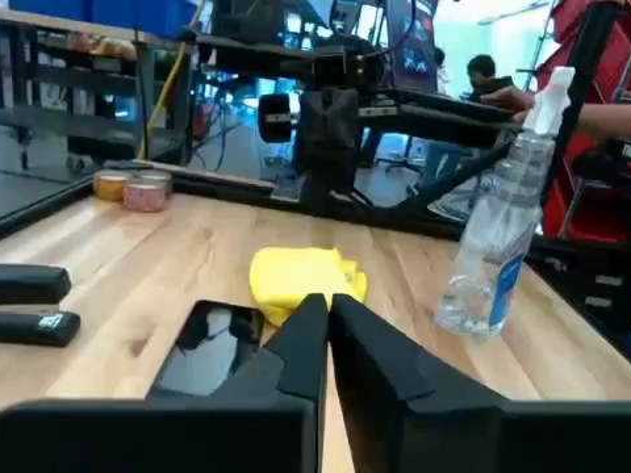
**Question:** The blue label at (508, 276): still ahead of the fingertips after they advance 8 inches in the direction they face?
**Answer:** yes

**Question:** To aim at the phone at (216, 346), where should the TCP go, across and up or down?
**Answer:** 3.2 inches left / 6.4 inches down

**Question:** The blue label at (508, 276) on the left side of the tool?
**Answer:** no

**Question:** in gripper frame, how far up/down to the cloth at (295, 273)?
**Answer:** 5.3 inches down

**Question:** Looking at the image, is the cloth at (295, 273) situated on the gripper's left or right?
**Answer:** left

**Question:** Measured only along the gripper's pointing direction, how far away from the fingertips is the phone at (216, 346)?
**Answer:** ~8.9 inches

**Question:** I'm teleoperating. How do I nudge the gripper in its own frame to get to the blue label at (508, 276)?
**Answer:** 8.1 inches right / 4.9 inches down / 11.6 inches forward

